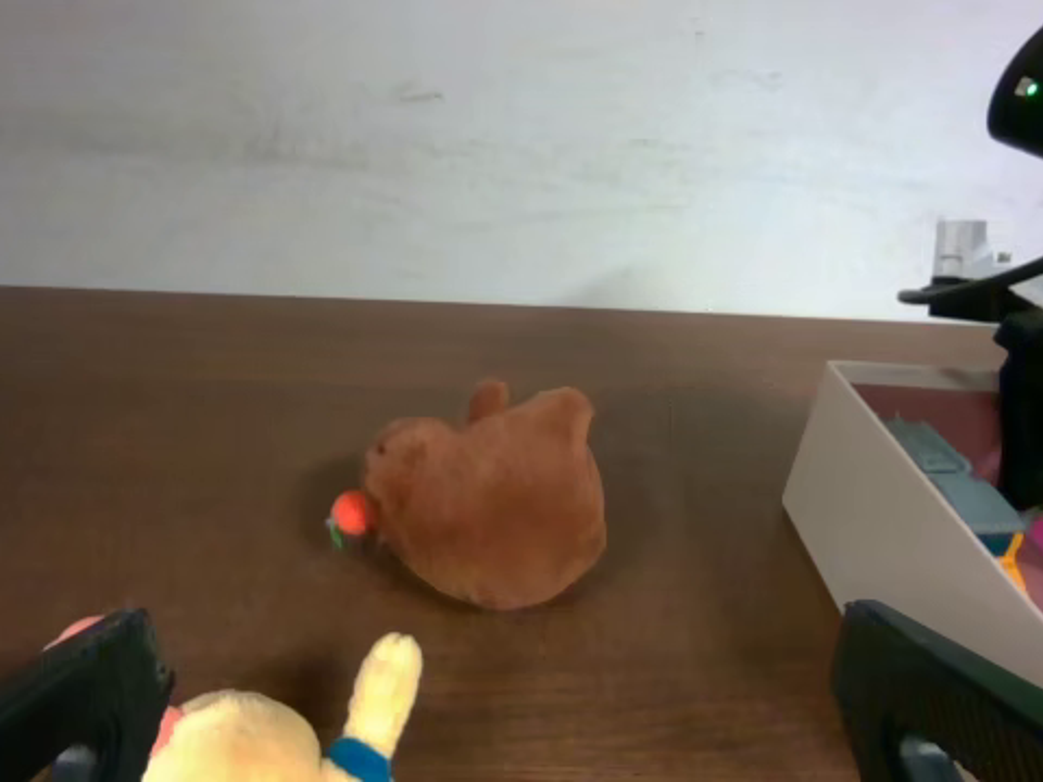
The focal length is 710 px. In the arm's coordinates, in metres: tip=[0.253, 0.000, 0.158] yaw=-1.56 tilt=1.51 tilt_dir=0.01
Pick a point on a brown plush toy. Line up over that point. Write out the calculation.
Brown plush toy: at (483, 502)
Where the gripper would land: below the image
Error right in the image ≈ -0.002 m
Error up in the image ≈ 0.169 m
Image right, in the arm's axes = (cos(yaw), sin(yaw)) = (cos(-1.56), sin(-1.56)) = (0.011, -1.000)
Image up, in the arm's axes = (-sin(yaw), cos(yaw)) = (1.000, 0.011)
Move = error right × image right + error up × image up = -0.002 × (0.011, -1.000) + 0.169 × (1.000, 0.011) = (0.169, 0.004) m
Goal = tip + move = (0.253, 0.000) + (0.169, 0.004) = (0.422, 0.004) m
Length of the move = √(0.169² + 0.004²) = 0.169 m
Lined up before moving (within 0.02 m)? 0.169 ≥ 0.02, so no
